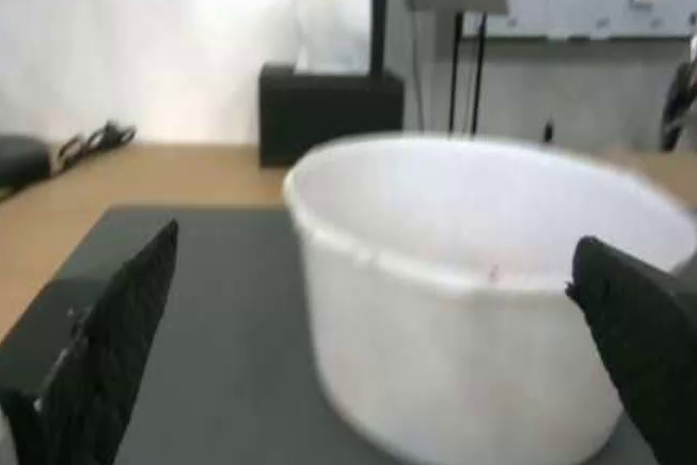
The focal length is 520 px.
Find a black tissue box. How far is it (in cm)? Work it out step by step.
Pixel: (307, 110)
Endpoints: (259, 115), (402, 115)
Apparent span = 402 - 259 = 143 px
Actual span ≈ 19.2 cm
Depth = focal length × actual span / apparent span = 520 × 19.2 / 143 = 69.8 cm
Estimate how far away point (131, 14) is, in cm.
76.9
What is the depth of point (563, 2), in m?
2.745
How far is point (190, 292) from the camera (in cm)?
41.6
